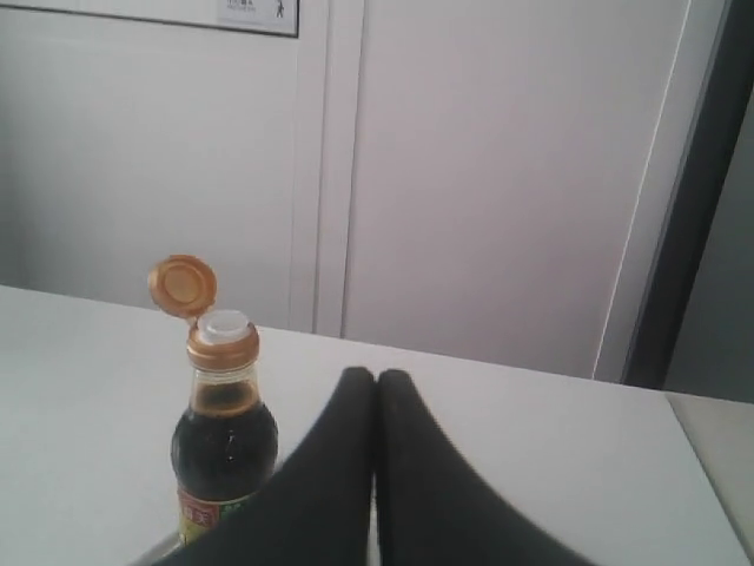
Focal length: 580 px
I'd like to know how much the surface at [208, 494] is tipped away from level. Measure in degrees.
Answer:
around 87°
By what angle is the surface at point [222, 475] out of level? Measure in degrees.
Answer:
around 81°
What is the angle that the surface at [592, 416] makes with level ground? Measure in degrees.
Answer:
around 0°
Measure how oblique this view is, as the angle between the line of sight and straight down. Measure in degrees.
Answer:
around 67°
